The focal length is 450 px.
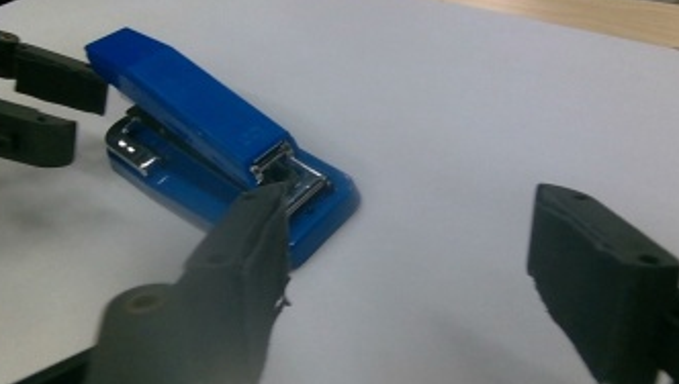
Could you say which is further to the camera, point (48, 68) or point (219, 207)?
point (48, 68)

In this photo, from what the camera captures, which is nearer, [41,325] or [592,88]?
[41,325]

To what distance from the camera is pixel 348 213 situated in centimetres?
17.8

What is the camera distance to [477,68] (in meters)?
0.238

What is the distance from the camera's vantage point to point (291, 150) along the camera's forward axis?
0.552 feet

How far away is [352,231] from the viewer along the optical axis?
0.573 feet

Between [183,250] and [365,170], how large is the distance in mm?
82

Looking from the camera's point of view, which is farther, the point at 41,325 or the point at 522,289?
the point at 41,325

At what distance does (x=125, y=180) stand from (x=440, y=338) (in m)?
0.167

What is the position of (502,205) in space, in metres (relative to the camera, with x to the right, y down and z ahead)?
(0.064, 0.005, 0.170)

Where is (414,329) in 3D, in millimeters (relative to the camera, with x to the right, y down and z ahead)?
(24, 44, 141)

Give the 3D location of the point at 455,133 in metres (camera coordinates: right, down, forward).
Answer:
(0.054, -0.027, 0.204)

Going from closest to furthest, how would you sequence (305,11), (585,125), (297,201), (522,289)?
(522,289), (297,201), (585,125), (305,11)

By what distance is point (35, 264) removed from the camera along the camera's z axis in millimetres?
192

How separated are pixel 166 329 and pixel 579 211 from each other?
74 millimetres

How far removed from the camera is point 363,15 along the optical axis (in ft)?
1.005

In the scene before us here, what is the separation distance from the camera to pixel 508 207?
0.553ft

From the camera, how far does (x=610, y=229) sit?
0.248 feet

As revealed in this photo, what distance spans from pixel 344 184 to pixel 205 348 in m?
0.111

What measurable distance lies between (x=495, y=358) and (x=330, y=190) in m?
0.083

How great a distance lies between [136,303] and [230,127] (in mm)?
106

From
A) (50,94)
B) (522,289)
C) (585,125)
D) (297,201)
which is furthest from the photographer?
(50,94)

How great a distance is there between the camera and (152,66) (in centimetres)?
18.3
